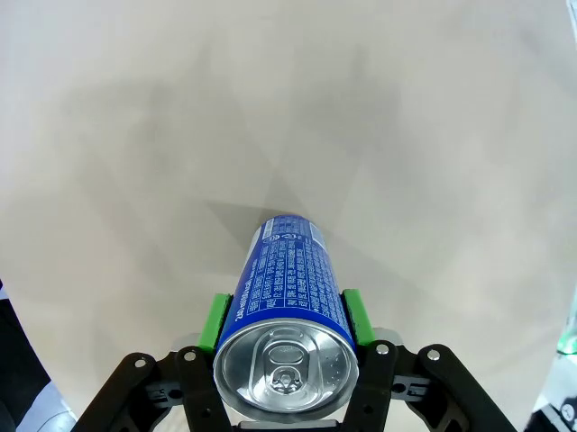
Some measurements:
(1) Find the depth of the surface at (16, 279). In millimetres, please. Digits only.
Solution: 232
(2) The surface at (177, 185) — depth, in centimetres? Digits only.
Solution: 21.3
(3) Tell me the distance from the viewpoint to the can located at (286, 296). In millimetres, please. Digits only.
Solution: 115
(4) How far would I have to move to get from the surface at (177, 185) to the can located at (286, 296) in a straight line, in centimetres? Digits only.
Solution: 13.3
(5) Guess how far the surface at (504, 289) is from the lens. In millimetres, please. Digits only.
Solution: 248
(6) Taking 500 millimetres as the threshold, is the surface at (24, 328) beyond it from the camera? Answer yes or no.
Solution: no
